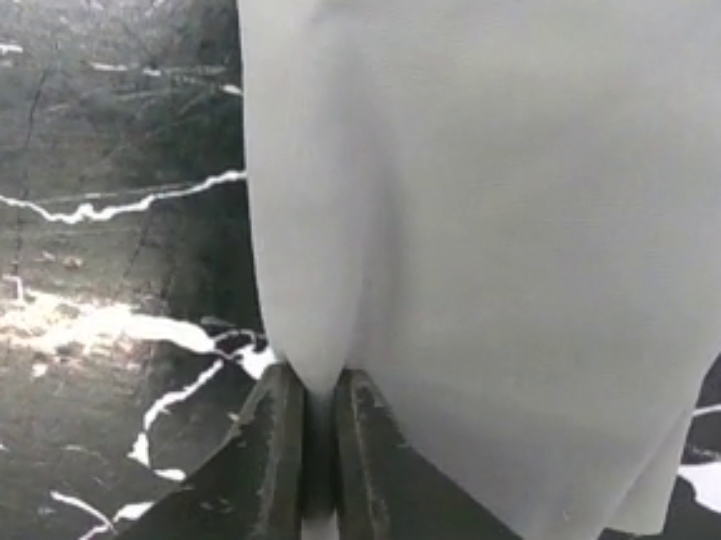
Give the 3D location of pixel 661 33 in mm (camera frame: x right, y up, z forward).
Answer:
(39, 31, 128)

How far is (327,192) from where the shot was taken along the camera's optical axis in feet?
0.432

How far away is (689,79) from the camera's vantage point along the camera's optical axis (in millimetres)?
131

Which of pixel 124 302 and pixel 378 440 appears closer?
pixel 378 440

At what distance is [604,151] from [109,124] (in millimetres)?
68

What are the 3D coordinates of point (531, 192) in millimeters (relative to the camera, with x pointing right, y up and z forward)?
(23, 11, 135)

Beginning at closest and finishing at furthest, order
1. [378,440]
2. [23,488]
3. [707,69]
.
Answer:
[378,440]
[707,69]
[23,488]

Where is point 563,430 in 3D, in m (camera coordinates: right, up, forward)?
(0.031, -0.024, 0.150)

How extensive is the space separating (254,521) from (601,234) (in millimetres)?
73

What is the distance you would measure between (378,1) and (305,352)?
5.0 centimetres

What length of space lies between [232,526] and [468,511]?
21mm

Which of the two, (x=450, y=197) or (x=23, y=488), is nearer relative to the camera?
(x=450, y=197)

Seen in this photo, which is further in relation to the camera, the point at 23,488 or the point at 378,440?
the point at 23,488

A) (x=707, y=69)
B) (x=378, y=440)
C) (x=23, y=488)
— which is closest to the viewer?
(x=378, y=440)

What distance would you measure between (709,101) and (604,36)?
18 millimetres

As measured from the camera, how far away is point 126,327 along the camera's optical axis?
147 mm

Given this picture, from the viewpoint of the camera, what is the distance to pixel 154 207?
0.140 meters

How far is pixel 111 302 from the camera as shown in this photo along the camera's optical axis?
14.5 cm

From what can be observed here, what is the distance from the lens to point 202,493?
0.091 meters

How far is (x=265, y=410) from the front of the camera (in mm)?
116

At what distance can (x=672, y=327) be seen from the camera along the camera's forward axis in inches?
5.69

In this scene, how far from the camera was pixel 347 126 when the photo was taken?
0.129 metres

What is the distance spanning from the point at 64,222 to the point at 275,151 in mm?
33
